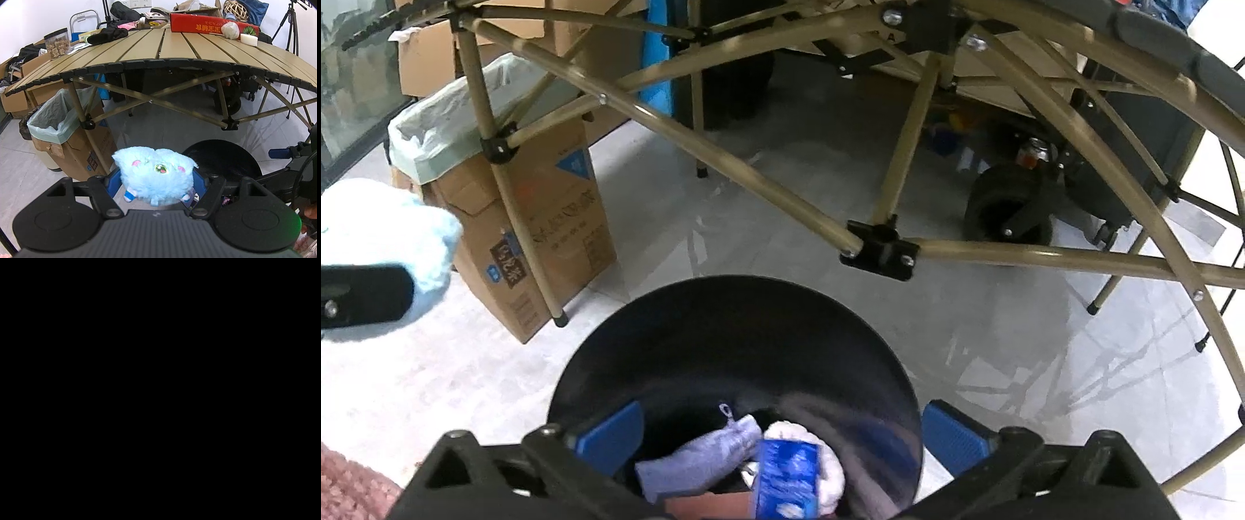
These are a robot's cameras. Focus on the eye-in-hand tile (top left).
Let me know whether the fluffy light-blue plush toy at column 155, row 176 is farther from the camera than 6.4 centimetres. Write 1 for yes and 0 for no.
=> 1
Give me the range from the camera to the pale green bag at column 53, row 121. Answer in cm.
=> 49.2 centimetres
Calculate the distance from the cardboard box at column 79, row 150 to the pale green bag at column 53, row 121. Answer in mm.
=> 214 millimetres
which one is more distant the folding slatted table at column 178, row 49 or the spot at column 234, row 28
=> The spot at column 234, row 28
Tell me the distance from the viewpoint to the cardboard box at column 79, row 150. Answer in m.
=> 0.422 metres
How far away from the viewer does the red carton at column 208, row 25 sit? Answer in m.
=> 0.389 metres
